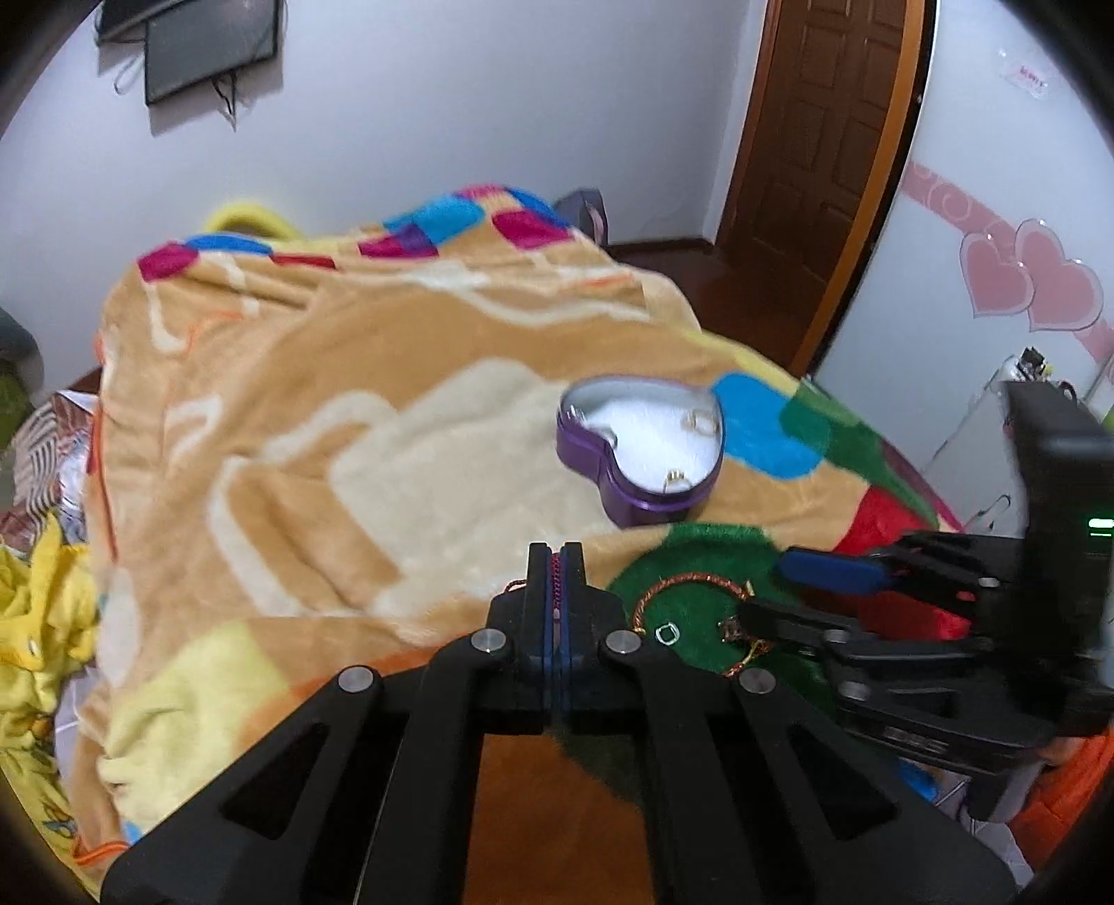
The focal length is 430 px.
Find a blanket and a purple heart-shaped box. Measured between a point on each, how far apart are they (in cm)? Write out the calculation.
Blanket: at (322, 463), depth ≈ 23.0 cm
Purple heart-shaped box: at (647, 438), depth ≈ 24.5 cm
Difference across the image ≈ 19.4 cm
Depth difference = 24.5 − 23.0 = 1.5 cm
Total distance = √(difference across the image² + depth difference²) = √(19.4² + 1.5²) = 19.5 cm
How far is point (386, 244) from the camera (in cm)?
60.1
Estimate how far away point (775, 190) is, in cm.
149.2
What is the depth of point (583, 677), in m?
0.073
